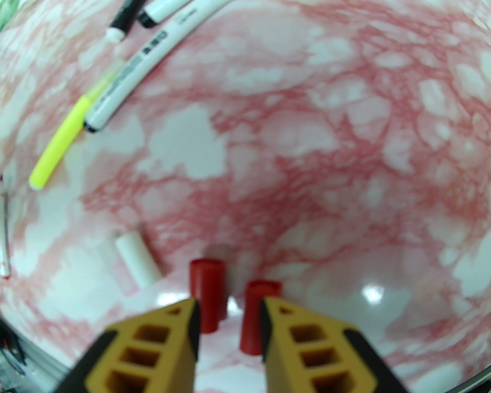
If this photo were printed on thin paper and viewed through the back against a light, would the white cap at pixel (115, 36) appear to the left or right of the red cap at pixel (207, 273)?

Right.

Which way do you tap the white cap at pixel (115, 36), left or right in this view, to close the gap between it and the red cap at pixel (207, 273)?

Right.

